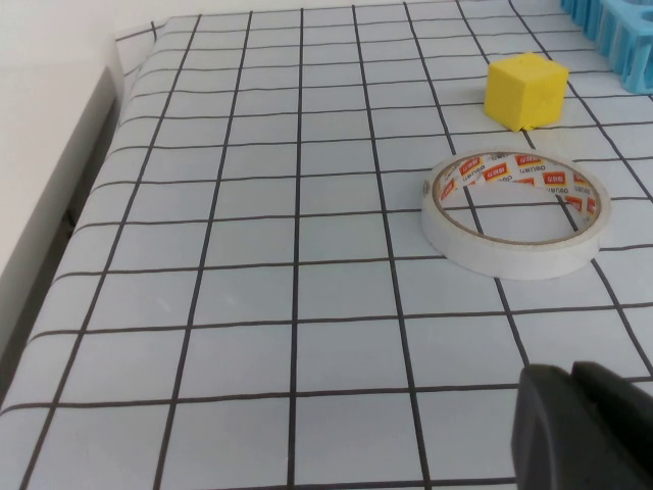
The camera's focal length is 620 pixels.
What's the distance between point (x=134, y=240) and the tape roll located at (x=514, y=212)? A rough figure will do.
8in.
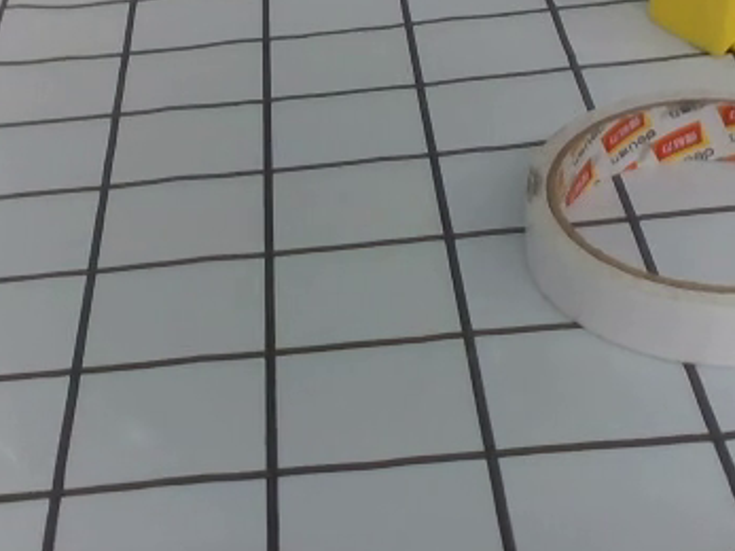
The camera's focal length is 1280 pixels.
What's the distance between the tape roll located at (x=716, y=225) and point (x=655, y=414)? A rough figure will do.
3in.
